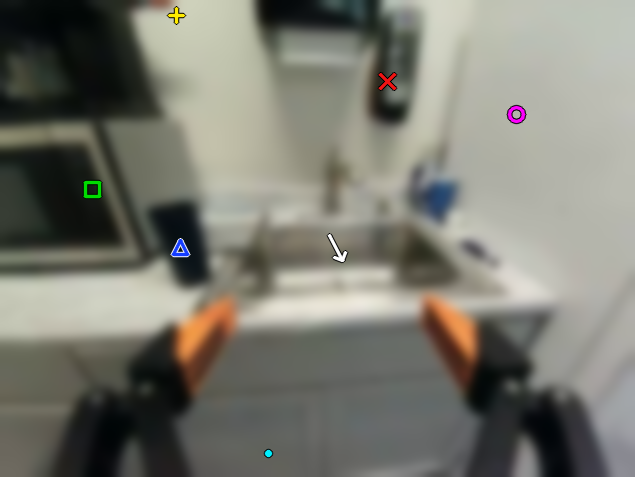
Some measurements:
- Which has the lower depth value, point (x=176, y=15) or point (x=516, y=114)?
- Point (x=516, y=114).
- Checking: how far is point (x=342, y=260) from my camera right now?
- 90.3cm.
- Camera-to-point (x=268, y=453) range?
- 60.8cm.
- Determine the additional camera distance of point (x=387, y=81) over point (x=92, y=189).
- 24.8cm.
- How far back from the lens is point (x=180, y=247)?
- 47.4cm.
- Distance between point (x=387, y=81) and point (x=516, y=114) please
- 36.9cm.
